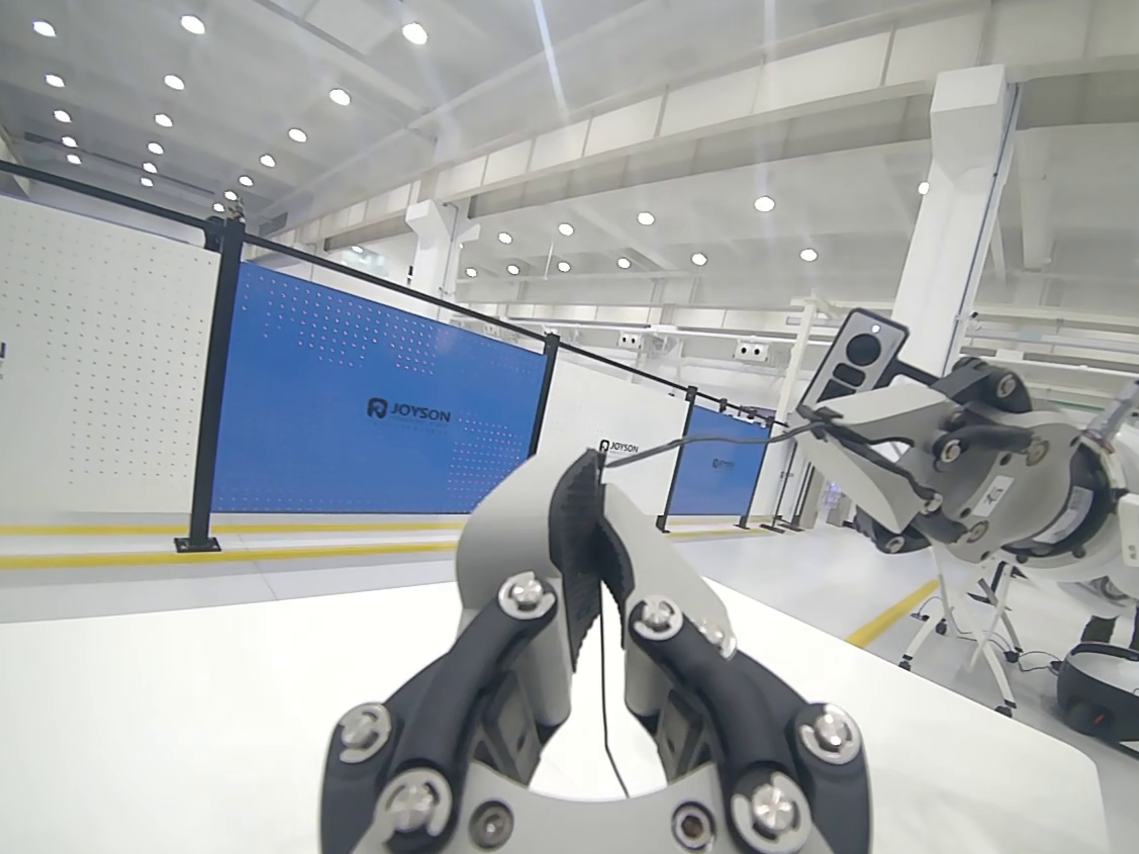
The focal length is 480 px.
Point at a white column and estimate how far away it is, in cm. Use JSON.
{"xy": [974, 106], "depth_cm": 265.9}
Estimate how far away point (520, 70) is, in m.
4.719
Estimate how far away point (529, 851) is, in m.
0.063
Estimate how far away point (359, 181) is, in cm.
639.3
